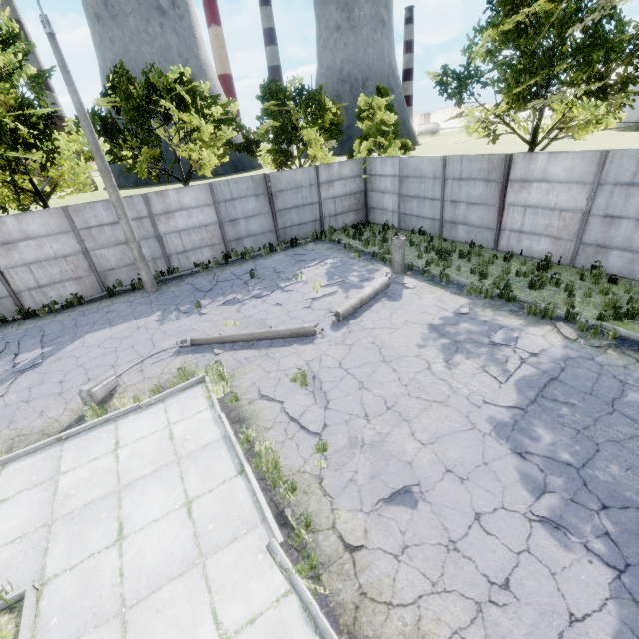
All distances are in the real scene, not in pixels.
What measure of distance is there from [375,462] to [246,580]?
8.27ft

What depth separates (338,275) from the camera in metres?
13.1

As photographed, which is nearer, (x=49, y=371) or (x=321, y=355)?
(x=321, y=355)

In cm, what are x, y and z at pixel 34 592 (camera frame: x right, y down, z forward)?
(-384, 368, 430)

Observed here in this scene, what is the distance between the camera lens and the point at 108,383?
25.2 ft

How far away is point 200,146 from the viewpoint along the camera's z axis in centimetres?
2002

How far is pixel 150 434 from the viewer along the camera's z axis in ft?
21.8

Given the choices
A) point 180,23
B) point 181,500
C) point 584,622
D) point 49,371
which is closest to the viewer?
point 584,622

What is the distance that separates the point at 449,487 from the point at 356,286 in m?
8.07

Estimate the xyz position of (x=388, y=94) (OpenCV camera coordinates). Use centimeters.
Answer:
(383, -1244, 1766)

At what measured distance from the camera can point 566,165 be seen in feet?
34.9

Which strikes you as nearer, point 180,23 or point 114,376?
point 114,376

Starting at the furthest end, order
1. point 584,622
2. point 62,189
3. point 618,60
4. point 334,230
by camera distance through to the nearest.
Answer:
point 334,230
point 62,189
point 618,60
point 584,622

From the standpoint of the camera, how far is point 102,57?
63719mm

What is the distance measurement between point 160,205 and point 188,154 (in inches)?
368

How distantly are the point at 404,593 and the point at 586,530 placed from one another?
8.62 feet

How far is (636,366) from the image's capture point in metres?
6.85

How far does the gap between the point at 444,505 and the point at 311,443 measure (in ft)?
7.94

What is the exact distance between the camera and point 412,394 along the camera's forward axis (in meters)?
6.84

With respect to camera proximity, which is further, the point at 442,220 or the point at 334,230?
the point at 334,230

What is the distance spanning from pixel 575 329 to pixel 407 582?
742 centimetres

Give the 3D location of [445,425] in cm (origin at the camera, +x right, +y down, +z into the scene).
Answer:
(239, 201, 605)

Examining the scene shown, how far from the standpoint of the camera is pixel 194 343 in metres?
9.30
